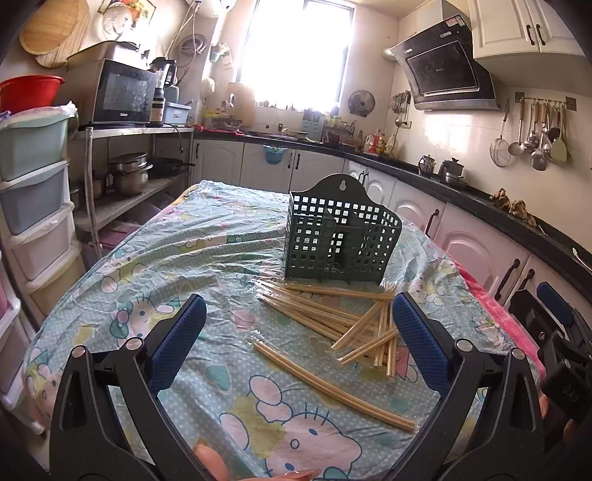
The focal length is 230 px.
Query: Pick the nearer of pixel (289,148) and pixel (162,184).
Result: Pixel (162,184)
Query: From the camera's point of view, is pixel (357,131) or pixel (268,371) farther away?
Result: Pixel (357,131)
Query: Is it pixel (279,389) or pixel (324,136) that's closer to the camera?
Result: Pixel (279,389)
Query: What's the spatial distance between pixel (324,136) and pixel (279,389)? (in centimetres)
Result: 229 cm
